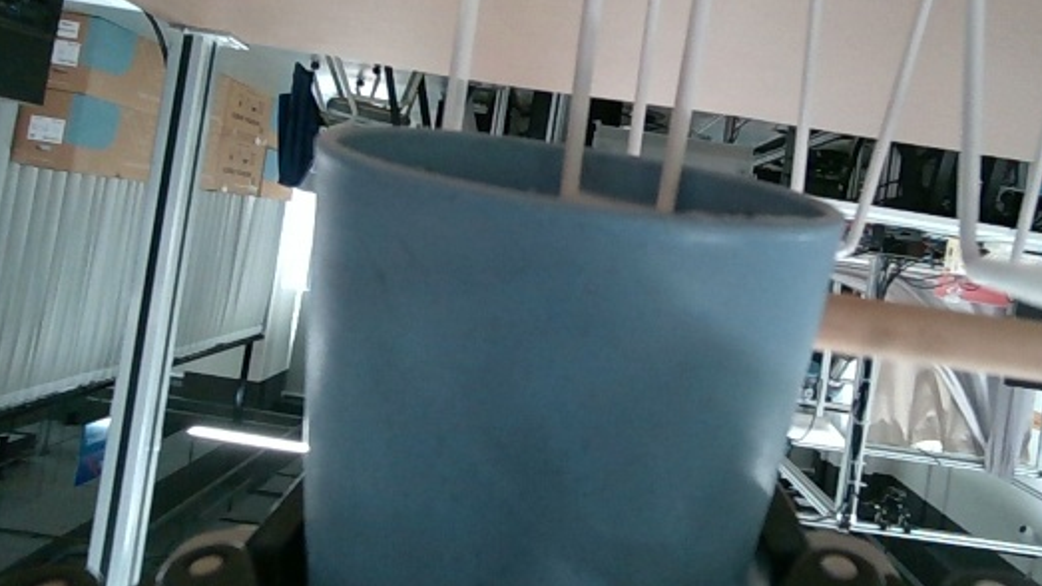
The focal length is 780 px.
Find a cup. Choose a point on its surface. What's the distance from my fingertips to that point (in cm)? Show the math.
Where the fingertips would meet: pixel (541, 503), depth ≈ 16.4 cm
Cup: pixel (544, 423), depth ≈ 9.3 cm
Ahead = object depth - fingertip depth = 9.3 - 16.4 = -7.1 cm
Right of the fingertips ≈ 0.5 cm
Down from the fingertips ≈ -3.7 cm
Distance = √(ahead² + right² + down²) = √((-7.1)² + 0.5² + (-3.7)²) = 8.0 cm
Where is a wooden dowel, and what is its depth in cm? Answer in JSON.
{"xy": [1023, 347], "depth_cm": 17.4}
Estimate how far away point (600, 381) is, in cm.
9.2
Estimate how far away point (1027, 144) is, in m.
0.77
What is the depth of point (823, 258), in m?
0.10
